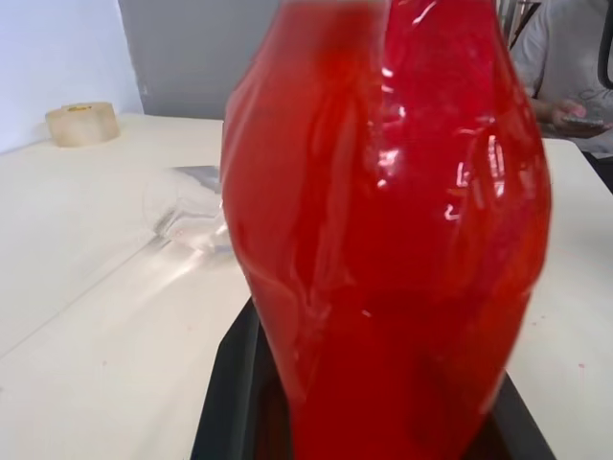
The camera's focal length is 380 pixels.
camera to the surface at [547, 63] distance pls
Give it in inches. Leave out the unit.
37.1

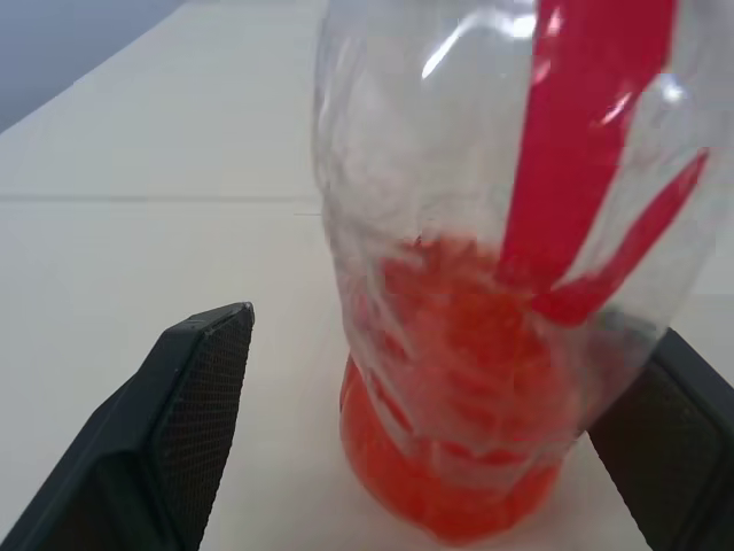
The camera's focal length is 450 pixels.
camera to the surface at [228, 388] distance pls
Give it in inches. Leave out the unit.
3.2

